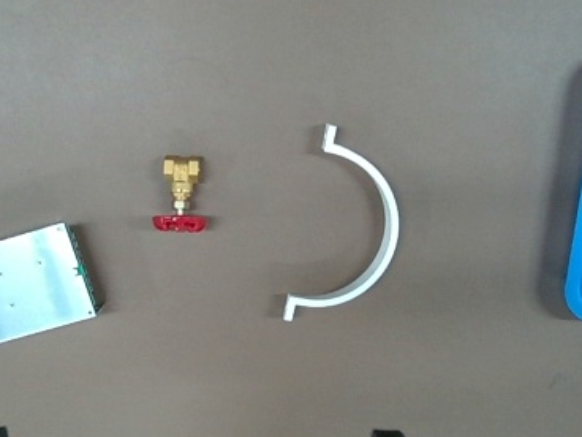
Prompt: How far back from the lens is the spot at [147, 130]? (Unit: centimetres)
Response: 59.8 cm

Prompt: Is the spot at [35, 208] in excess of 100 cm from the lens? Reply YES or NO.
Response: NO

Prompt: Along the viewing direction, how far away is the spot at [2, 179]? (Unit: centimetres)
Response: 59.3 cm

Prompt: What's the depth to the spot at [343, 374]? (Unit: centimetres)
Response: 65.6 cm

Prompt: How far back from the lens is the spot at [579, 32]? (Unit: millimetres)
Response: 618 mm

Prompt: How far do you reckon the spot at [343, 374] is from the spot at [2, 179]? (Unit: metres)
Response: 0.408 m

